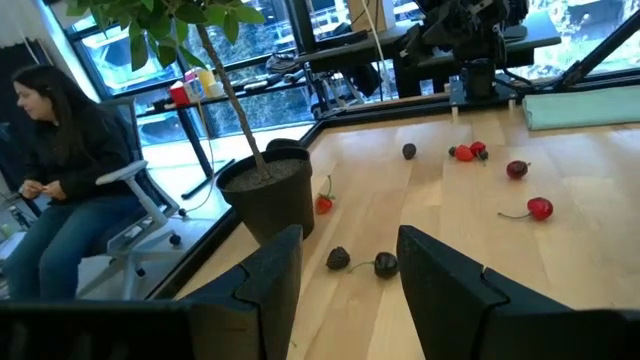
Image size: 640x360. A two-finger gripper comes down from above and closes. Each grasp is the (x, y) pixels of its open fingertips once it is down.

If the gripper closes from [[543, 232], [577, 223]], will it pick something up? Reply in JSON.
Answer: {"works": false, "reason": "misses"}

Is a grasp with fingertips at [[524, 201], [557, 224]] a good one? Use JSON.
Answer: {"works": true}

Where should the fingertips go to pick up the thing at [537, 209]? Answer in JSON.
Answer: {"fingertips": [[516, 210], [564, 214]]}

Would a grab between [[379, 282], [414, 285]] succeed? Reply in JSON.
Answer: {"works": false, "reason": "slips"}

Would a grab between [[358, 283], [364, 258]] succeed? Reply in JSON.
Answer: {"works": false, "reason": "misses"}

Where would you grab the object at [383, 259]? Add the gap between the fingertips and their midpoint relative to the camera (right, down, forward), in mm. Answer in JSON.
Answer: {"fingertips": [[364, 274], [404, 268]], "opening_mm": 40, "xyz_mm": [61, 87, 322]}

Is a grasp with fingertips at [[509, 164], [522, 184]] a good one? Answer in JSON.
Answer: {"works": true}

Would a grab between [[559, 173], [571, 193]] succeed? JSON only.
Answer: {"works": false, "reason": "misses"}

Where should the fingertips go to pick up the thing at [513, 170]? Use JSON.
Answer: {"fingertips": [[490, 173], [543, 169]]}

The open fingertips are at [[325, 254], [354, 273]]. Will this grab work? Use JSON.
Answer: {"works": true}

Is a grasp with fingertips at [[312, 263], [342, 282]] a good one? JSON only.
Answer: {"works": false, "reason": "slips"}

